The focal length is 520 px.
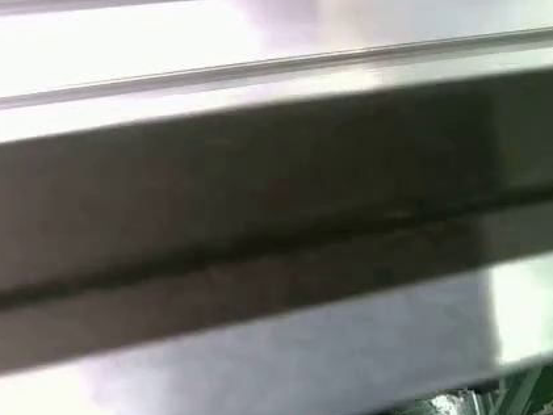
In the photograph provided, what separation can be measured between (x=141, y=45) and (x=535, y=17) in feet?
0.574

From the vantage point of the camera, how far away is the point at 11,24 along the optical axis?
208 millimetres

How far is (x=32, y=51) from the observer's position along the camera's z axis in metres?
0.208

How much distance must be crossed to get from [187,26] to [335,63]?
0.204 ft

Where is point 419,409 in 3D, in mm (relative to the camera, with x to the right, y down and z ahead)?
(49, 69, 175)

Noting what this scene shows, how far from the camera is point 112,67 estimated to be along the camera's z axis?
209 millimetres

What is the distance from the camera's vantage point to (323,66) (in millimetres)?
218

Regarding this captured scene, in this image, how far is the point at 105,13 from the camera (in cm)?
21.2

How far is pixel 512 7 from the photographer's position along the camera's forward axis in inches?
9.01

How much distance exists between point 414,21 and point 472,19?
0.028 metres

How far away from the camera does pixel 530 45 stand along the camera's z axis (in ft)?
0.744

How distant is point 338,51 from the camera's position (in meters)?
0.219

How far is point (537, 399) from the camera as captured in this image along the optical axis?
0.180m

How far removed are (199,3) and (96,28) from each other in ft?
0.136

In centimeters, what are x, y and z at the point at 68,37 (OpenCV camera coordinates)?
(-8.0, -6.6, 20.9)

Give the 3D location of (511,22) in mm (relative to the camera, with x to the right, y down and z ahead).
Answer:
(107, -84, 227)
